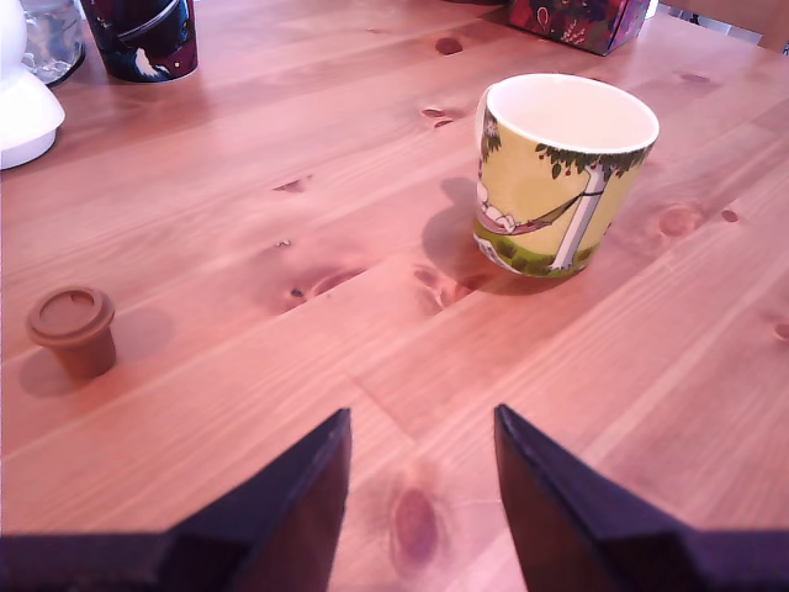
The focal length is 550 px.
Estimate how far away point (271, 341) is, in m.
0.258
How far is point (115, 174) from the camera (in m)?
0.340
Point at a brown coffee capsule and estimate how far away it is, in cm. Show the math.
Position in the image: (69, 321)
Endpoints: (69, 288), (72, 376)
Size in pixels = √((72 − 69)² + (376 − 288)²) = 88 px
Real size ≈ 3.8 cm
Distance = focal length × real size / size in pixels = 550 × 3.8 / 88 = 23.8 cm
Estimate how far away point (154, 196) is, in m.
0.328
